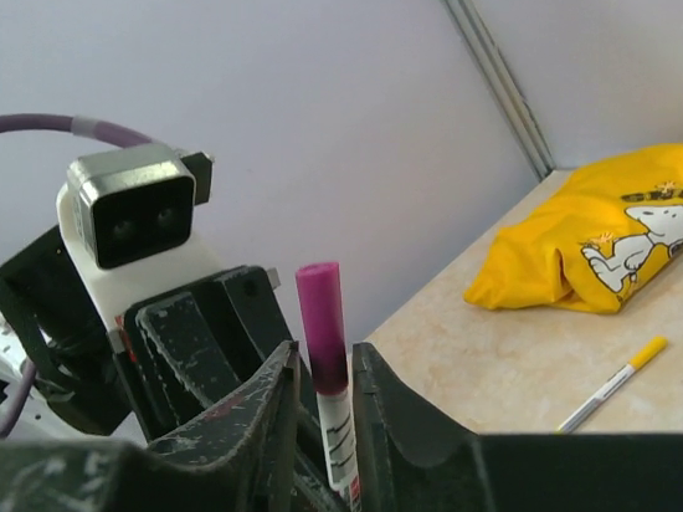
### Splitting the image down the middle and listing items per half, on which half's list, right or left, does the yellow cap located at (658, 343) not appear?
Left

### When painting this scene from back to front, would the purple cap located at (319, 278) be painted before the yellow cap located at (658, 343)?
No

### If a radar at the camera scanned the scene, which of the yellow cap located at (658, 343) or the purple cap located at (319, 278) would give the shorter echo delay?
The purple cap

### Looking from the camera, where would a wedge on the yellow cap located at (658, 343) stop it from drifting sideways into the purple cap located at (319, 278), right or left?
Left

